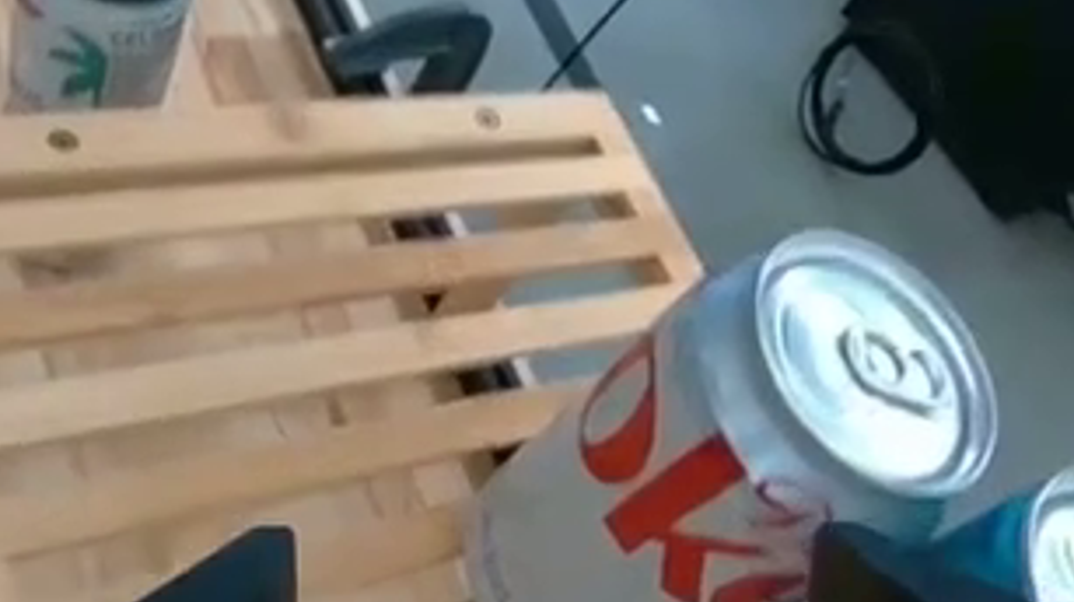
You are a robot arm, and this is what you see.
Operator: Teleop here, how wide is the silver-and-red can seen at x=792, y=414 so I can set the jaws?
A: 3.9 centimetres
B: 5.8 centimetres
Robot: B: 5.8 centimetres
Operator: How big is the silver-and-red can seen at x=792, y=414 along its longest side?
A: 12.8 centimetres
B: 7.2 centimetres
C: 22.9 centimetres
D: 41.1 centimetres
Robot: A: 12.8 centimetres
